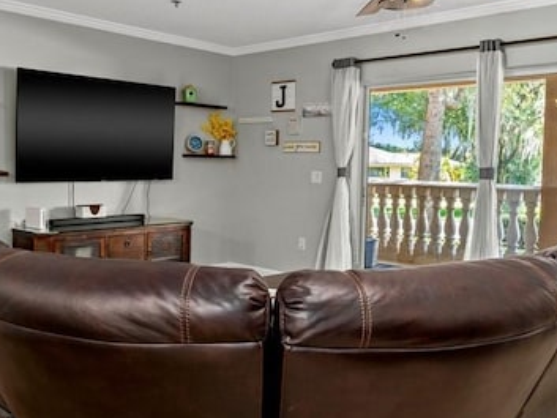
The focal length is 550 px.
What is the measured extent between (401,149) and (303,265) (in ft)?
5.09

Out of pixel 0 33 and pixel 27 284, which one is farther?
pixel 0 33

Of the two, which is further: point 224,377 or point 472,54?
point 472,54

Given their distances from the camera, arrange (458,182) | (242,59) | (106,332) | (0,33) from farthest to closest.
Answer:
(242,59) > (458,182) > (0,33) > (106,332)

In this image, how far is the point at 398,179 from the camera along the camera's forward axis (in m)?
5.45

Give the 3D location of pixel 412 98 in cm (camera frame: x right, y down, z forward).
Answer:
(125, -104, 515)

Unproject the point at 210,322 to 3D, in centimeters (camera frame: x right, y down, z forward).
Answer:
(-16, 27, 132)

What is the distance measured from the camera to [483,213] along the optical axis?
4379mm

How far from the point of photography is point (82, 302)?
1.35 metres

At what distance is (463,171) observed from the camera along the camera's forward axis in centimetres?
499

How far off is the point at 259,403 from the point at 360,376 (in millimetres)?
261

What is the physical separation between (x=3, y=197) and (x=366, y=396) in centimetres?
392

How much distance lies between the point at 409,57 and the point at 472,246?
172 cm

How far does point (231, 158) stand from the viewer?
6162 mm

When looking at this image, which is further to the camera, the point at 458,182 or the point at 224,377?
the point at 458,182

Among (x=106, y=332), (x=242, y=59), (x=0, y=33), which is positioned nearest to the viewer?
(x=106, y=332)

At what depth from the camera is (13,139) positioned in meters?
4.43

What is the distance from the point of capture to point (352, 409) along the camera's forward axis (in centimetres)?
142

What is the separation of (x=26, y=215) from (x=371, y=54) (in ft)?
11.1

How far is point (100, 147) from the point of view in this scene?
193 inches

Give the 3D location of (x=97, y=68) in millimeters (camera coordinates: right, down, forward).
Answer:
(-1696, -1311, 4954)

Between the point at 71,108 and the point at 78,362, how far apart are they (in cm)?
375

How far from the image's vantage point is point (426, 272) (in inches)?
57.0
